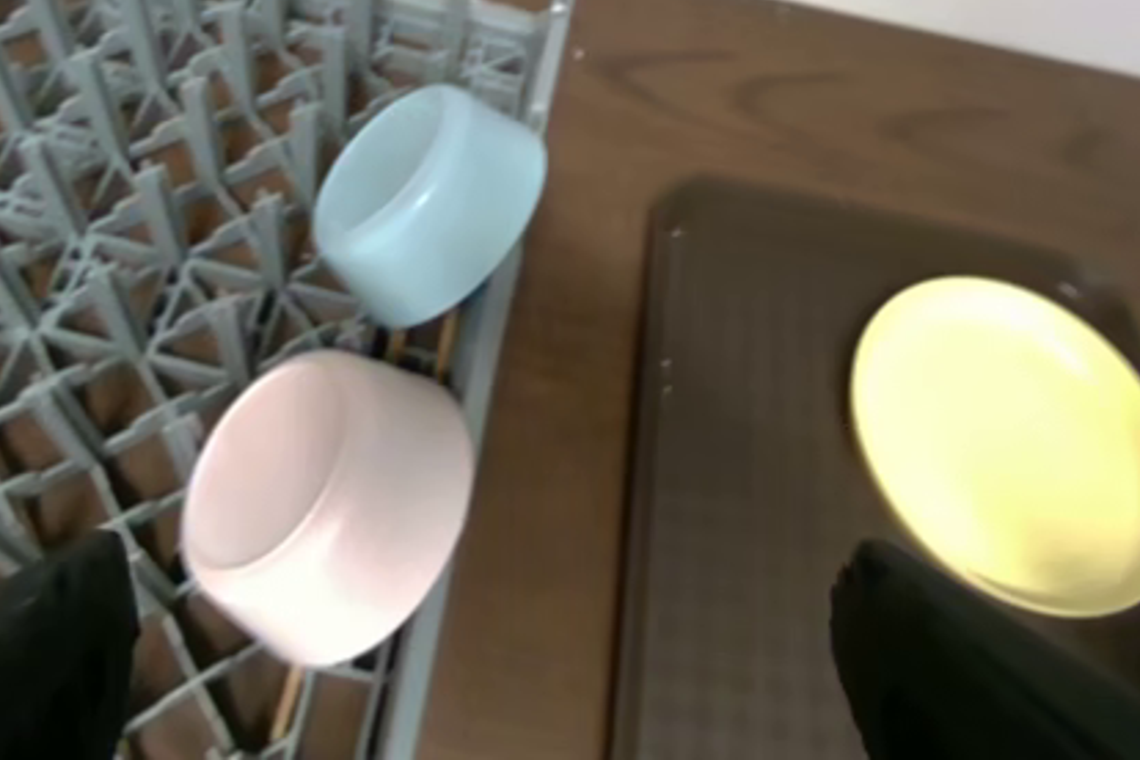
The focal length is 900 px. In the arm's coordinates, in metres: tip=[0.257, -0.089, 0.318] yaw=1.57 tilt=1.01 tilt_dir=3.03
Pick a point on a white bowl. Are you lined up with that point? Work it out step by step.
White bowl: at (337, 458)
Spot straight below the gripper: (349, 748)
Gap right in the picture ≈ -0.016 m
Gap up in the picture ≈ 0.081 m
Picture right, in the arm's axes = (cos(yaw), sin(yaw)) = (cos(1.57), sin(1.57)) = (0.001, 1.000)
Picture up, in the arm's axes = (-sin(yaw), cos(yaw)) = (-1.000, 0.001)
Move = gap right × picture right + gap up × picture up = -0.016 × (0.001, 1.000) + 0.081 × (-1.000, 0.001) = (-0.081, -0.016) m
New position = tip + move = (0.257, -0.089) + (-0.081, -0.016) = (0.176, -0.105) m
Distance to move = √((-0.081)² + (-0.016)²) = 0.083 m
Lined up (within 0.02 m)? 0.083 ≥ 0.02, so no
